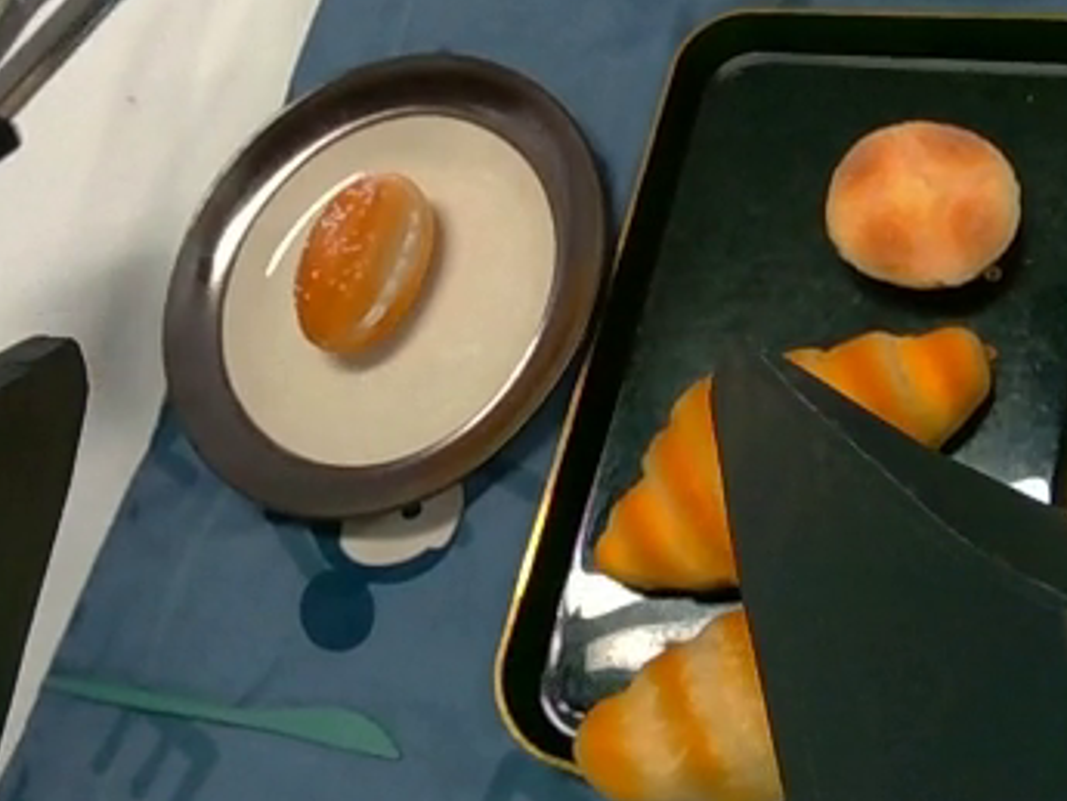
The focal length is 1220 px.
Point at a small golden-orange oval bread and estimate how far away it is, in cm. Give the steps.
Pixel: (366, 255)
Opposite edges: (335, 353), (394, 174)
Apparent size = sqrt((394 - 335)**2 + (353 - 174)**2) = 188 px
Physical size ~ 8.4 cm
Depth = focal length * physical size / apparent size = 1220 * 8.4 / 188 = 54.5 cm
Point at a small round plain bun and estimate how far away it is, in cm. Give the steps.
Pixel: (923, 214)
Opposite edges: (827, 205), (1019, 205)
Apparent size = 1019 - 827 = 192 px
Physical size ~ 6.6 cm
Depth = focal length * physical size / apparent size = 1220 * 6.6 / 192 = 41.9 cm
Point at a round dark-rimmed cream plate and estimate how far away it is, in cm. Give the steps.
Pixel: (332, 440)
Opposite edges: (208, 460), (560, 108)
Apparent size = sqrt((560 - 208)**2 + (460 - 108)**2) = 498 px
Physical size ~ 22.2 cm
Depth = focal length * physical size / apparent size = 1220 * 22.2 / 498 = 54.4 cm
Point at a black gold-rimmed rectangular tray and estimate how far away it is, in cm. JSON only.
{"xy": [771, 91], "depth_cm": 52.3}
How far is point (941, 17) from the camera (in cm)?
48.3
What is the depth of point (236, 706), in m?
0.51
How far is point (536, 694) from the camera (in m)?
0.45
